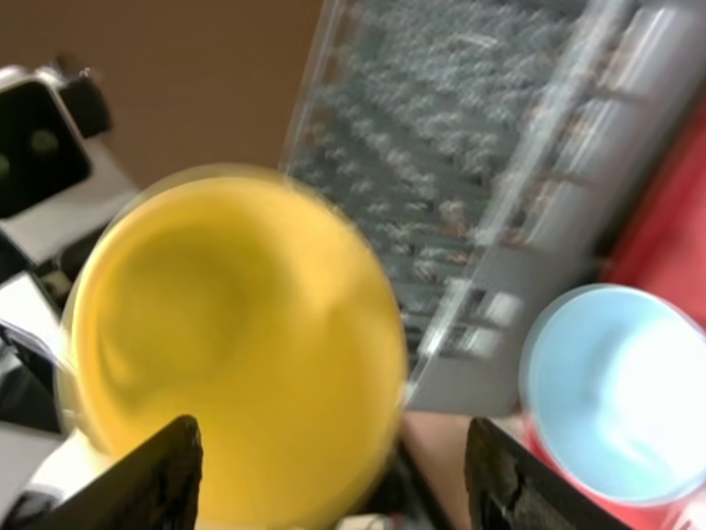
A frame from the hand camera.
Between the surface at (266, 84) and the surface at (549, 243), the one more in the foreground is the surface at (549, 243).
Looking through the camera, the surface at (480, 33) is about 47 cm away.
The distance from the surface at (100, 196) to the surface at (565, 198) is 26 cm.
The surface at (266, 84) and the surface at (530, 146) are 63 cm apart.
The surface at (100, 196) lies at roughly 19 cm from the camera.
